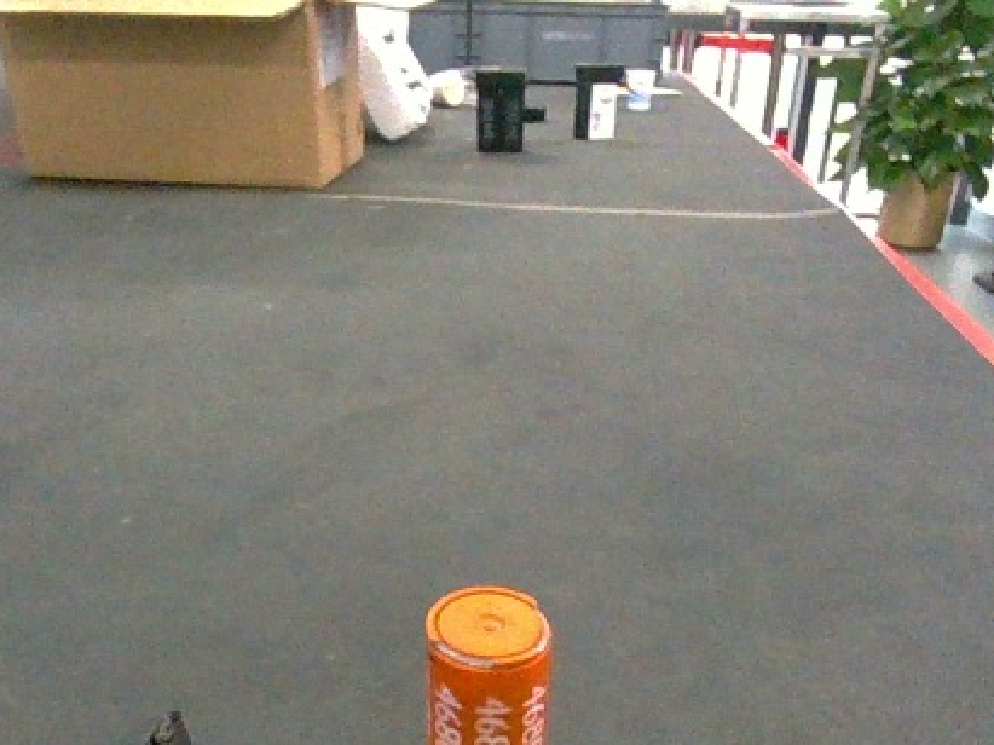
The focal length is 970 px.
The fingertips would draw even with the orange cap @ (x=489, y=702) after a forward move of 18 cm.
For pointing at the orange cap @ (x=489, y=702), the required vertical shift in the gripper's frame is down.
